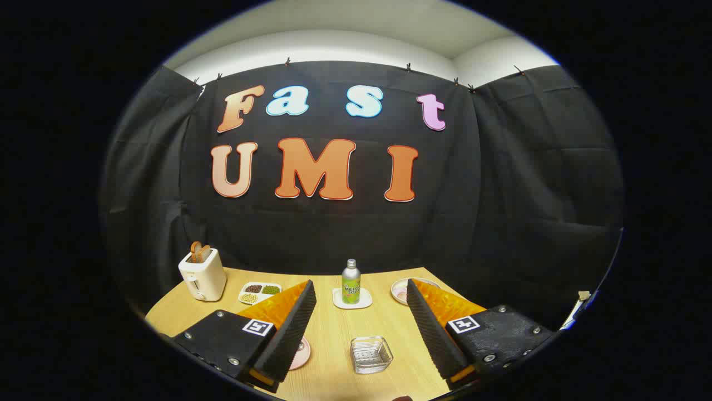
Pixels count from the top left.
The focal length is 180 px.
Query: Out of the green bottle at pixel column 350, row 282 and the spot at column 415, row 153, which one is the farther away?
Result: the spot at column 415, row 153
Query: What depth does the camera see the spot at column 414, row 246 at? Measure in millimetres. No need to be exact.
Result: 877mm
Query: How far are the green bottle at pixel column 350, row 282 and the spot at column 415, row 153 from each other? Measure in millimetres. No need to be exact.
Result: 708mm
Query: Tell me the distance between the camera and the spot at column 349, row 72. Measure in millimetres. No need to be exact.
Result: 733mm
